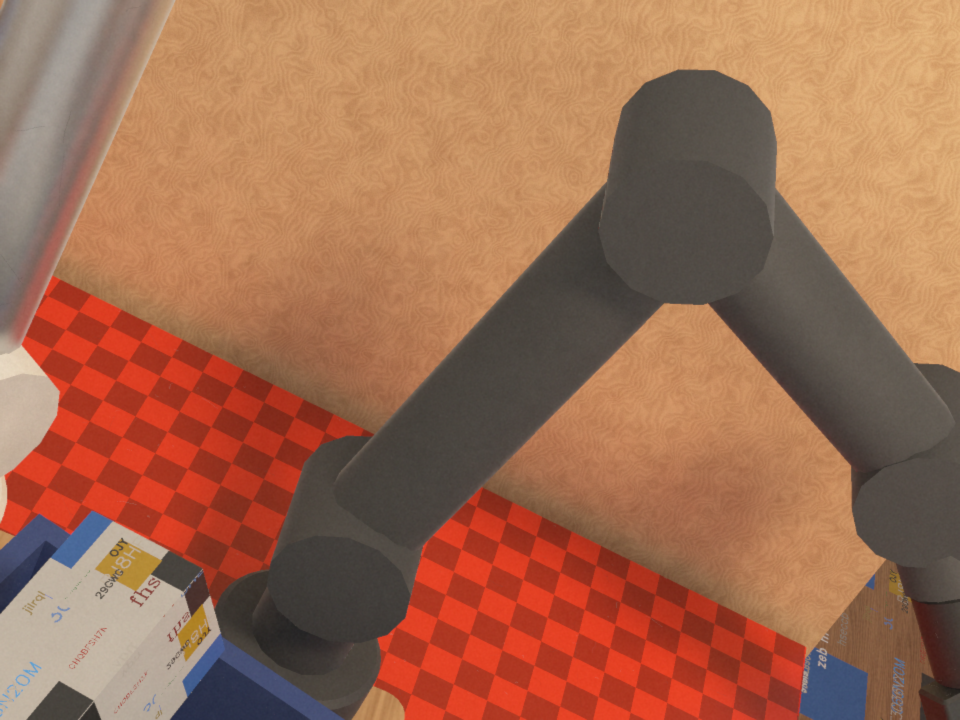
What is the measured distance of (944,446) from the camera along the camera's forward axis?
1017mm

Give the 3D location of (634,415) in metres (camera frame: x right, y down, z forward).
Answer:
(0.104, 0.037, 1.290)

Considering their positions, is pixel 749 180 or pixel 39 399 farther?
pixel 39 399

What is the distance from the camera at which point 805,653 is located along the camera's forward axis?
53.03 inches

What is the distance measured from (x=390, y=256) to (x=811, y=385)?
1.244 ft

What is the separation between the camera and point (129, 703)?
0.89 meters

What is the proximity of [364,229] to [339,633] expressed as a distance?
31.1 cm

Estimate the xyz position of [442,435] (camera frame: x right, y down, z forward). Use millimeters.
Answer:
(-19, 38, 976)

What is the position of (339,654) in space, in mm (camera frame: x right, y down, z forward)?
(-80, 168, 1092)

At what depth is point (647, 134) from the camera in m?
0.87

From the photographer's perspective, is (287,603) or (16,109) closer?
(16,109)

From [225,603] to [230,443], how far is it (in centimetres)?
17.6

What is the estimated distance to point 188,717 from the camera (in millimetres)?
1055

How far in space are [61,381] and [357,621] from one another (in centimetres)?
31.1

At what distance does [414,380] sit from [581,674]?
231 millimetres

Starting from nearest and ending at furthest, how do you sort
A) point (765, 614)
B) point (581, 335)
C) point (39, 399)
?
point (581, 335)
point (39, 399)
point (765, 614)

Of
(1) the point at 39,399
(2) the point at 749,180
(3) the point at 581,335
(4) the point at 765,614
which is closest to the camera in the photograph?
(2) the point at 749,180

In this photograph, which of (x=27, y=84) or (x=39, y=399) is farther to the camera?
(x=39, y=399)

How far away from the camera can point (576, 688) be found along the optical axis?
1227 mm

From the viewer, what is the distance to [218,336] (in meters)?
1.33

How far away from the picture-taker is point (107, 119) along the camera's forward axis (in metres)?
0.92

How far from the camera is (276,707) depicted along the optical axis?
1024 millimetres

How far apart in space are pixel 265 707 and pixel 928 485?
373 millimetres
